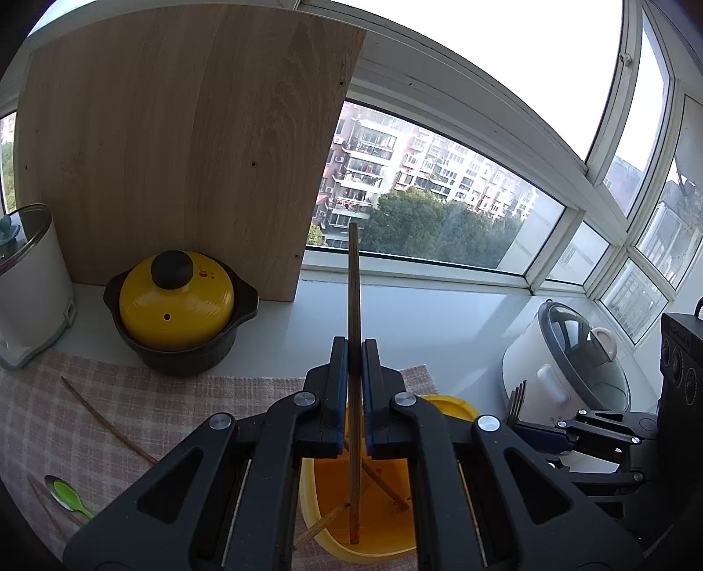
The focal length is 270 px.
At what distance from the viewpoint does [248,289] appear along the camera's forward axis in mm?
315

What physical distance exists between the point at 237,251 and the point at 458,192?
1.479 feet

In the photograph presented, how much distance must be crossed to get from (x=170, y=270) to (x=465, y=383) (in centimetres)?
44.8

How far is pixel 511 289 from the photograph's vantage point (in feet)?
2.473

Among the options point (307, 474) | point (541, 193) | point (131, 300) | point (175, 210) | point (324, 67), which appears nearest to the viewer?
point (307, 474)

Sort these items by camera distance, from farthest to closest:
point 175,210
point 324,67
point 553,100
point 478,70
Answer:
point 553,100 → point 478,70 → point 175,210 → point 324,67

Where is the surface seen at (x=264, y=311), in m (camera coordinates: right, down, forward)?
(-0.134, 0.052, 0.399)

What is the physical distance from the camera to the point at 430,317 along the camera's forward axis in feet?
1.686

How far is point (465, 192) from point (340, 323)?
1.267 feet

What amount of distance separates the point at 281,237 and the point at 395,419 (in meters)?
0.326

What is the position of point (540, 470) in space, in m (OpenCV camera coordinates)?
(0.048, 0.049, 0.043)

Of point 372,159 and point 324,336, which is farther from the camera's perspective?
point 372,159

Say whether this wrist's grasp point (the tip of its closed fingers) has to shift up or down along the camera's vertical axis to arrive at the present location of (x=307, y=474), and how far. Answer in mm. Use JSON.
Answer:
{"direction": "down", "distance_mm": 78}

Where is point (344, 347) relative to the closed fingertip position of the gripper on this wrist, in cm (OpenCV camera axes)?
(-0.3, -0.5, -1.8)

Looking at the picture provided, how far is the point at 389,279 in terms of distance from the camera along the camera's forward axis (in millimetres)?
568

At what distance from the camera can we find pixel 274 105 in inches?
10.24

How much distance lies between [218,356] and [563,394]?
17.31 inches

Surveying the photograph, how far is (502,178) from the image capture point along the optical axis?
0.534m

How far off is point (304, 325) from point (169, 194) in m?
0.271

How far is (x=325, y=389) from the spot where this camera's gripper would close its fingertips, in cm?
4.6

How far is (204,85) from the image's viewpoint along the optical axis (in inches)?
8.57

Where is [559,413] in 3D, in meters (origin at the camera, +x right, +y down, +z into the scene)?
(0.288, 0.189, 0.259)

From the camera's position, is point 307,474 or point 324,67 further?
point 324,67

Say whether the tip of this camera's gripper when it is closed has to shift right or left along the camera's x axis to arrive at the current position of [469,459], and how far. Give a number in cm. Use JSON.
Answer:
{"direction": "right", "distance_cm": 3.6}

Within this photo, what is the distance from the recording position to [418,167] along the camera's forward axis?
47.5cm

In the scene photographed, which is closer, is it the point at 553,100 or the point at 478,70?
the point at 478,70

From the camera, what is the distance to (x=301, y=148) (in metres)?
0.301
